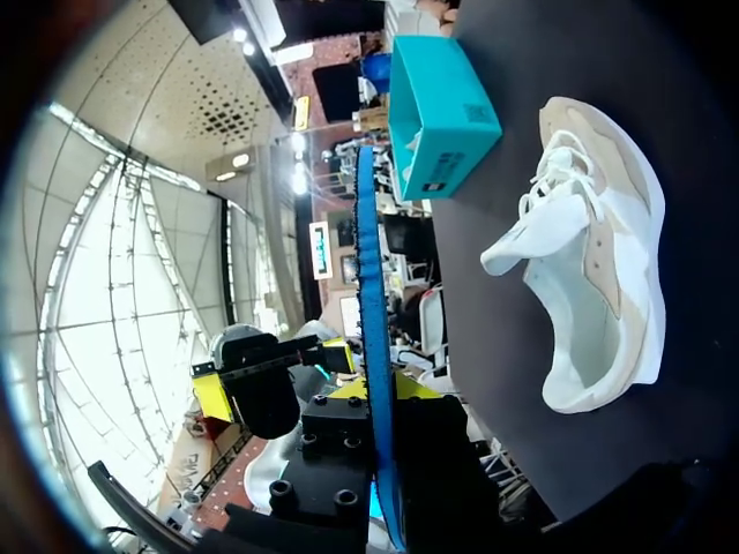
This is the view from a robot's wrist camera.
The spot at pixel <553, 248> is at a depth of 4.1 inches.
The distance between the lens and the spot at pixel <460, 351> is 30.1 inches.
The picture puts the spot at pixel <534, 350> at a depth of 13.3 inches.
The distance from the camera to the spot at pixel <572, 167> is 4.9 inches.
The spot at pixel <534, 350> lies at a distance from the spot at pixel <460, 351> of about 17.3 inches.
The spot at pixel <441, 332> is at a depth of 58.8 inches.
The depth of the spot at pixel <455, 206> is 24.7 inches.
